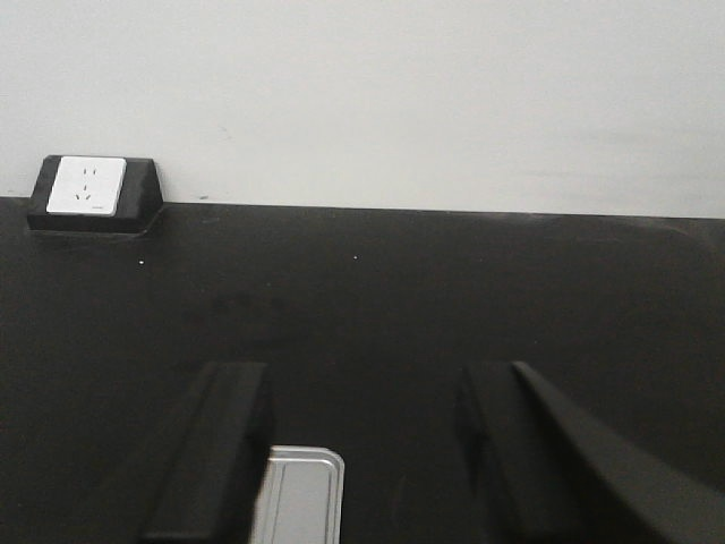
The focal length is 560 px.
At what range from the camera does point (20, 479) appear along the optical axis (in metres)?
0.43

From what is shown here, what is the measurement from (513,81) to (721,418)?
43.3cm

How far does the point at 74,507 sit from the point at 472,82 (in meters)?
0.60

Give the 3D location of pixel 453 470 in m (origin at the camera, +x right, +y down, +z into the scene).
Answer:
(0.074, 0.172, 0.448)

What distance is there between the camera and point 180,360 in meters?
0.55

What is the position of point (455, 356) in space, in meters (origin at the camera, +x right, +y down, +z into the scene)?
(0.094, 0.102, 0.558)

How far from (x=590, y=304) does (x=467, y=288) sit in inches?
5.36

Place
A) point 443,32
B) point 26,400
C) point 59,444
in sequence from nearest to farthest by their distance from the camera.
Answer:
point 59,444 < point 26,400 < point 443,32

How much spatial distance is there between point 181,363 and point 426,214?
0.40 meters

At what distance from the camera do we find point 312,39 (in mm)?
681

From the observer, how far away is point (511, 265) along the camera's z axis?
2.272ft

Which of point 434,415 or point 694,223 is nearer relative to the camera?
point 434,415

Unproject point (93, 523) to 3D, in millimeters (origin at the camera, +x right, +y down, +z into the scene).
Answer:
(-32, 33, 69)

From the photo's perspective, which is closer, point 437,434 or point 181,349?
point 437,434

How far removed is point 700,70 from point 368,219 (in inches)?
17.61

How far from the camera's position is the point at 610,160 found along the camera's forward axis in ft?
2.48

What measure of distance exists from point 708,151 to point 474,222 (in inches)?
12.40

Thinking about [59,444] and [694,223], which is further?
[694,223]

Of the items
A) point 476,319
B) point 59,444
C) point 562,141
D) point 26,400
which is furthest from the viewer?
point 562,141

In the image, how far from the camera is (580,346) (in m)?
0.57

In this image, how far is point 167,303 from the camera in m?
0.62

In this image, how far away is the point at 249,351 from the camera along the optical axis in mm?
556

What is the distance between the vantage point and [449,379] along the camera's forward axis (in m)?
0.53
